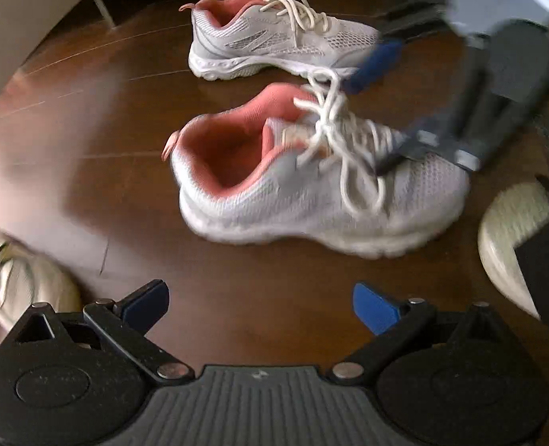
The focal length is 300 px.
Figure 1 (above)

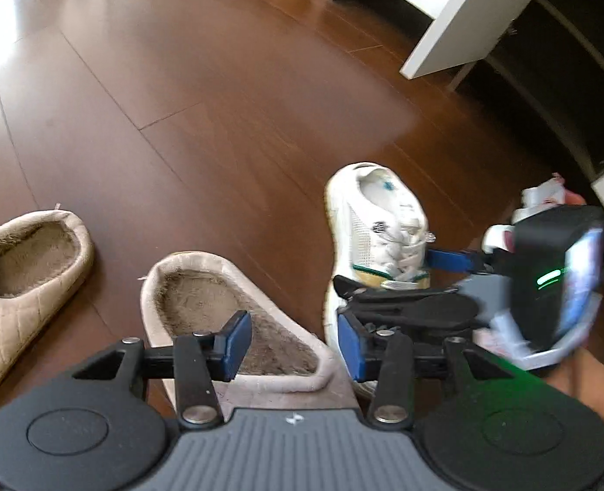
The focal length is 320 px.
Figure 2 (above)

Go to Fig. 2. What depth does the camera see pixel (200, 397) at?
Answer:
66 mm
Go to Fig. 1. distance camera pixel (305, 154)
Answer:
172 mm
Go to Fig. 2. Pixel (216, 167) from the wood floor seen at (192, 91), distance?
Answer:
125 mm
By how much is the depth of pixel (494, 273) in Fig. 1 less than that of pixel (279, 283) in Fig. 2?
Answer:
86 mm
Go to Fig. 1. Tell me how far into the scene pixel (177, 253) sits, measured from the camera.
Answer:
248 mm
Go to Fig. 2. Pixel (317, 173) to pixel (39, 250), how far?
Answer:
287 mm
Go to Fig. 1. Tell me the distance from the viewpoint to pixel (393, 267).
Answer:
227 mm
